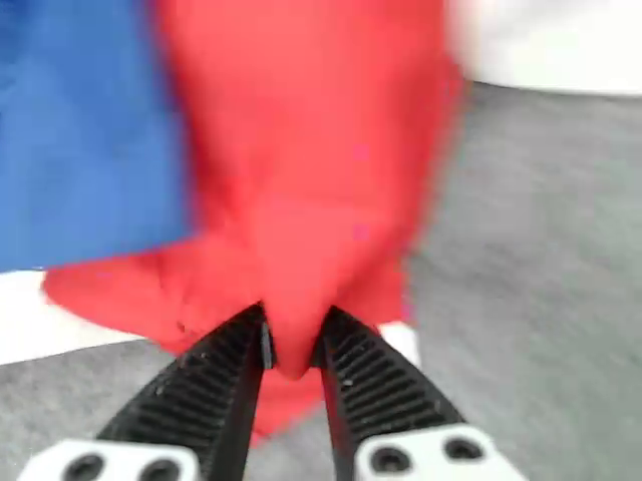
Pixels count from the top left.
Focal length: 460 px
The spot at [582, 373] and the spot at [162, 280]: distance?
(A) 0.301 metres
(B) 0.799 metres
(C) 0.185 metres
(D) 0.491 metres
C
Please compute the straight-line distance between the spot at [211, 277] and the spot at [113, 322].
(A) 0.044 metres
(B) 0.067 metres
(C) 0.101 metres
A
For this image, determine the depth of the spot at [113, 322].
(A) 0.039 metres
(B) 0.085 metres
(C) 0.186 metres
C
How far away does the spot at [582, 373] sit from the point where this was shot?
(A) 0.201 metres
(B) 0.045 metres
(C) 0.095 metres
A
